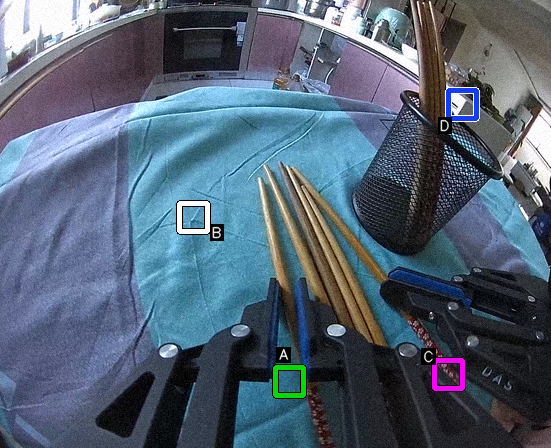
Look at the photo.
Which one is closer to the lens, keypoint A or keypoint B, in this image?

keypoint A

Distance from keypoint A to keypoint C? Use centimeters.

7.8

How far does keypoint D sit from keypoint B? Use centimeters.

80.3

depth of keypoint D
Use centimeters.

47.9

